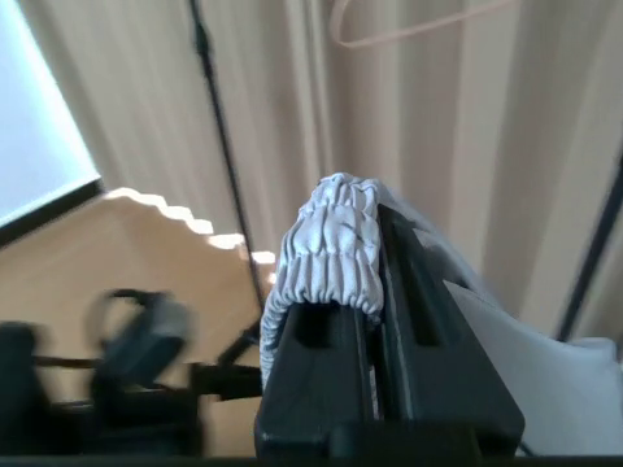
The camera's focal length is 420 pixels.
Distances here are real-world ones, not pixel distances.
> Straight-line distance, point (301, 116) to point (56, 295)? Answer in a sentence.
My estimate is 1.17 m.
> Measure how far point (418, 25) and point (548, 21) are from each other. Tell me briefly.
Around 0.20 m, point to point.
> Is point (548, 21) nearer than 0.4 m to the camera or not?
no
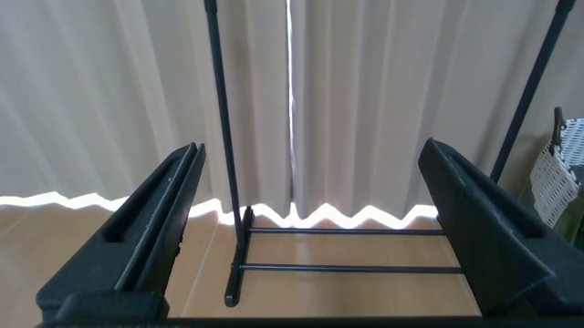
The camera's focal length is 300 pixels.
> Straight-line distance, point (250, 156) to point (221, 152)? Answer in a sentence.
My estimate is 0.11 m.
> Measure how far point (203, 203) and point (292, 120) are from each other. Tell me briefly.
Around 0.54 m, point to point.
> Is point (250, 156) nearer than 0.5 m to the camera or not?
no
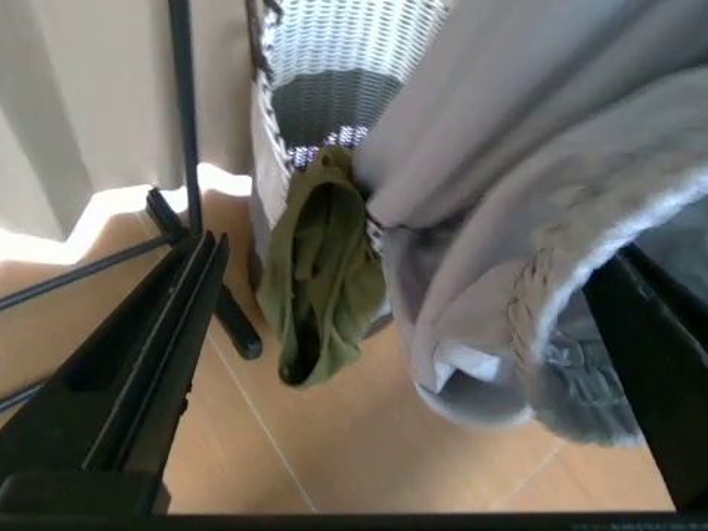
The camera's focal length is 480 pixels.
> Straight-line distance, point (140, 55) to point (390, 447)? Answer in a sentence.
My estimate is 0.72 m.
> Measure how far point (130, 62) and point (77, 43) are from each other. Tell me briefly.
Around 0.07 m, point to point.
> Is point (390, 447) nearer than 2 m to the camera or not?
yes
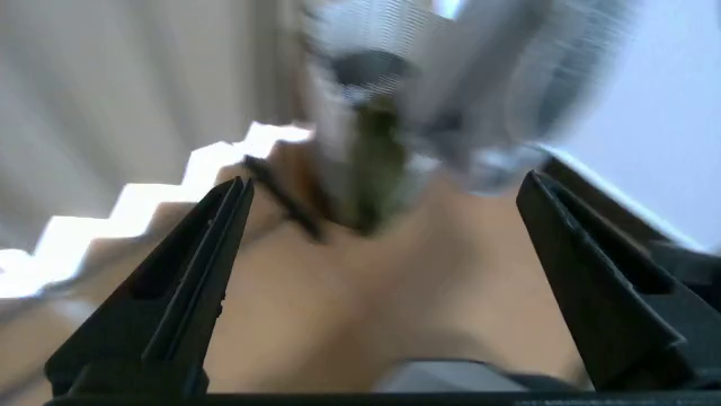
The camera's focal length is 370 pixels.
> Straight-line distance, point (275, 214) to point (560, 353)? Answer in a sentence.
My estimate is 0.79 m.
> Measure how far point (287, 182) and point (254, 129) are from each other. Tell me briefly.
Around 0.19 m, point to point.
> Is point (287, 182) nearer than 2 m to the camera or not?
yes
